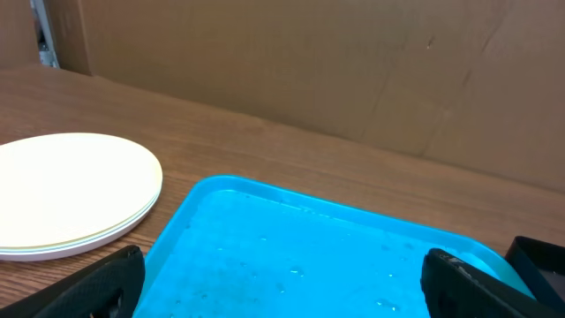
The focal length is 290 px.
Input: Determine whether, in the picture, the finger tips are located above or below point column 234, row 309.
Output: In the picture, the finger tips are above point column 234, row 309.
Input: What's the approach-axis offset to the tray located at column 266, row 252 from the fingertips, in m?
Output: Around 0.158 m to go.
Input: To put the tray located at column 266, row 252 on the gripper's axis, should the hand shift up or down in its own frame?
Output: Go down.
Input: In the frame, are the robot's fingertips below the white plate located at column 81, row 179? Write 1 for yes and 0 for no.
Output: 1.
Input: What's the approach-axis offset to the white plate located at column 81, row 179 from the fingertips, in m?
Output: Around 0.212 m to go.
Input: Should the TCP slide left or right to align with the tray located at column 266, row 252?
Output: From what I can see, left.
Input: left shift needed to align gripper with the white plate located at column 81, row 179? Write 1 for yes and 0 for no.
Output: 1
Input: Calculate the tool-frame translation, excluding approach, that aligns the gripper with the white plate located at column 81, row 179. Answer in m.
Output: Shift 0.232 m left and 0.092 m down.
